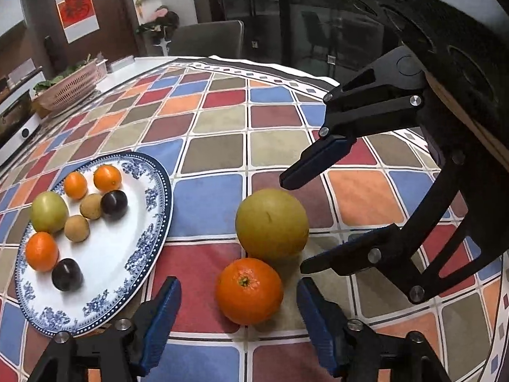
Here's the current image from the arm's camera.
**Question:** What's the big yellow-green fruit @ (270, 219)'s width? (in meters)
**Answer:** 0.045

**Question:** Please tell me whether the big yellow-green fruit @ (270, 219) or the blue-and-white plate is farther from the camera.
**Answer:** blue-and-white plate

